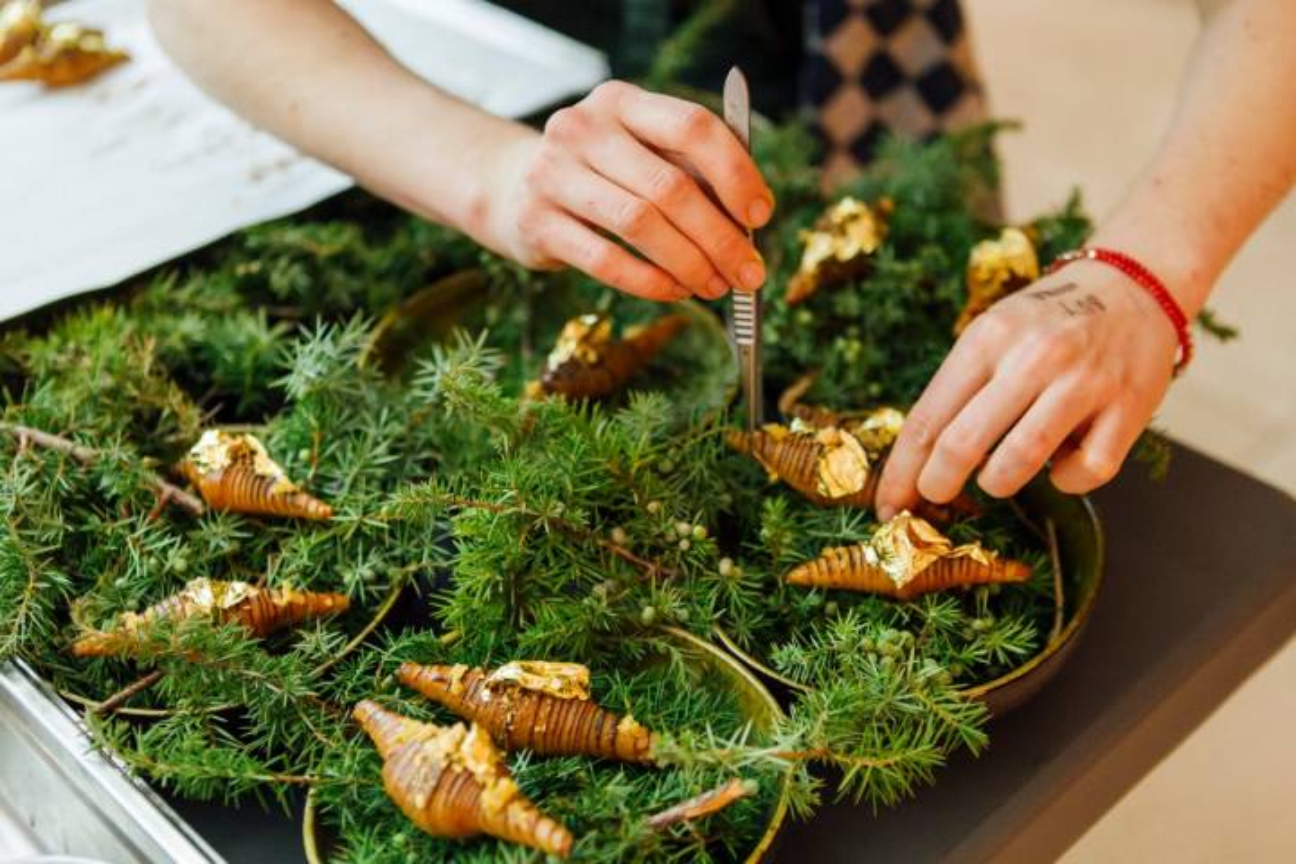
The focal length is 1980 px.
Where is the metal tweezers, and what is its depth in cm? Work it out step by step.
Location: (746, 301)
Opposite edges: (735, 67), (753, 431)
Size in pixels = √((753 - 735)² + (431 - 67)²) = 364 px
Physical size ≈ 14.9 cm
Depth = focal length × physical size / size in pixels = 1980 × 14.9 / 364 = 81.0 cm
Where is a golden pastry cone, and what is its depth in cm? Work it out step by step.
Location: (216, 609)
Opposite edges: (72, 645), (342, 594)
Size in pixels = √((342 - 72)² + (645 - 594)²) = 275 px
Physical size ≈ 10.2 cm
Depth = focal length × physical size / size in pixels = 1980 × 10.2 / 275 = 73.4 cm
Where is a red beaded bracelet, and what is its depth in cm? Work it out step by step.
Location: (1147, 287)
Opposite edges: (1084, 247), (1190, 335)
Size in pixels = √((1190 - 1084)² + (335 - 247)²) = 138 px
Physical size ≈ 5.8 cm
Depth = focal length × physical size / size in pixels = 1980 × 5.8 / 138 = 83.2 cm
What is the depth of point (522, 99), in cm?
107.1
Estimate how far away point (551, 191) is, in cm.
82.2
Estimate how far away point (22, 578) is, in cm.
75.4
